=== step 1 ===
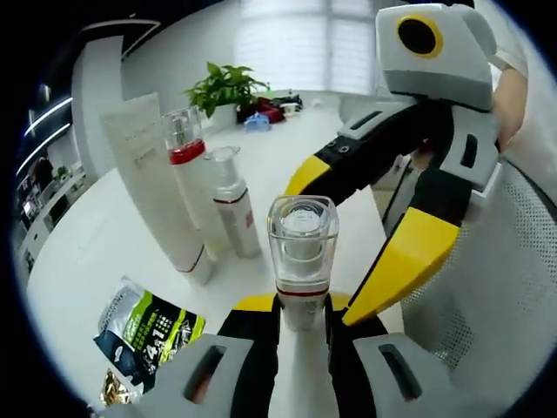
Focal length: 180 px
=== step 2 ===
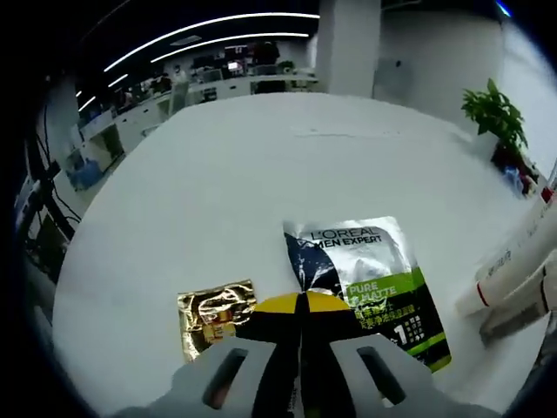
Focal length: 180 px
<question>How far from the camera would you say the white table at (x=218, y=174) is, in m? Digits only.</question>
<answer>0.231</answer>
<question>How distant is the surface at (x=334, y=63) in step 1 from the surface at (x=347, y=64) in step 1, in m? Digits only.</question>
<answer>0.148</answer>
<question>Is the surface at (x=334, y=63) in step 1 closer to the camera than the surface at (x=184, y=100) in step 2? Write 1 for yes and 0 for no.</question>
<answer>0</answer>
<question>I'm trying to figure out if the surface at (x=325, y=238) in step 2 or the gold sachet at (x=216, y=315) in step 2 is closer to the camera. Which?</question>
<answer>gold sachet at (x=216, y=315) in step 2</answer>
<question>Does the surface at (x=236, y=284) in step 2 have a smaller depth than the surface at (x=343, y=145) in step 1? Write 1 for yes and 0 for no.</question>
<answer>0</answer>
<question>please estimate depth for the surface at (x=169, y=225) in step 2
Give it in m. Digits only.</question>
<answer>0.166</answer>
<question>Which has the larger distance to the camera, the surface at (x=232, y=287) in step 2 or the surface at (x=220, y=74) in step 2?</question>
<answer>surface at (x=220, y=74) in step 2</answer>
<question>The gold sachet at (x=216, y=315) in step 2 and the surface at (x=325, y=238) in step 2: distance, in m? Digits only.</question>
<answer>0.111</answer>
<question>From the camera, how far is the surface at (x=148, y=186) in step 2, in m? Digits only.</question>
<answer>0.214</answer>
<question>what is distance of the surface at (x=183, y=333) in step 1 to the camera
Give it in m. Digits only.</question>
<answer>0.124</answer>
